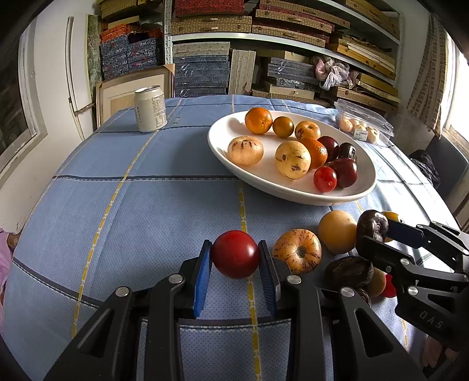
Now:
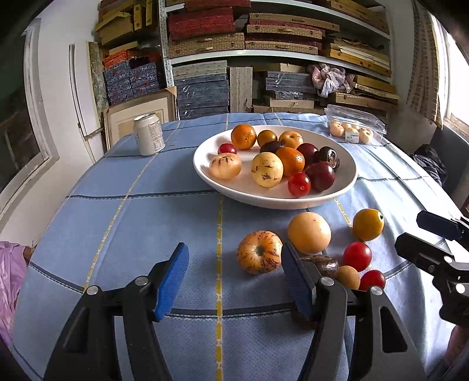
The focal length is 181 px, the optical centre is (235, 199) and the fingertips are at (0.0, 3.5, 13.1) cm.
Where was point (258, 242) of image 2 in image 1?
[300, 243]
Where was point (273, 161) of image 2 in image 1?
[303, 152]
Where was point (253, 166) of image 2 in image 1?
[278, 154]
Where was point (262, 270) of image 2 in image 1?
[302, 273]
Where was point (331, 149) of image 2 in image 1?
[352, 146]
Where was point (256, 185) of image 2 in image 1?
[280, 176]
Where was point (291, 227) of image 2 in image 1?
[323, 225]
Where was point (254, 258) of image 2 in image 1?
[296, 260]
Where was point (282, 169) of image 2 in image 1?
[310, 161]
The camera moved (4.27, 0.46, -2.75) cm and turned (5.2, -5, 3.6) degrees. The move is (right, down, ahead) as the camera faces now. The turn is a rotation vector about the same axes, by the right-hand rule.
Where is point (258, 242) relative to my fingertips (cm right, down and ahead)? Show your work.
In image 1: (300, 243)
Lens distortion: small
Without the rotation = (300, 243) rotated by (-5.2, 5, -3.6) degrees = (324, 258)
Disparity in x = 324 - 258 = 66 px
Pixels from centre = 324 - 235 = 89 px
Depth = (focal length × move right - pixels from centre × move ahead) / disparity = (181 × 4.27 - 89 × (-2.75)) / 66 = (772.87 - (-244.75)) / 66 = 1017.62 / 66 = 15.4 cm
Right of the camera ≈ 2.1 cm
Down from the camera ≈ 3.8 cm
From the fingertips = (right, down, depth) - fingertips = (2.1, 3.8, 15.4) - (0.0, 3.5, 13.1) = (2.1, 0.3, 2.3) cm
Between the fingers? no
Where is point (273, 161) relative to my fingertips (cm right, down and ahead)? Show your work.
In image 1: (303, 152)
Lens distortion: too large to triangulate
Depth ≈ 21.0 cm
Right of the camera = (x - centre x) × depth / focal length = (273 - 235) × 21.0 / 181 = 4.4 cm
Down from the camera = (y - centre y) × depth / focal length = (161 - 199) × 21.0 / 181 = -4.4 cm
From the fingertips = (right, down, depth) - fingertips = (4.4, -4.4, 21.0) - (0.0, 3.5, 13.1) = (4.4, -7.9, 7.9) cm
Between the fingers? no
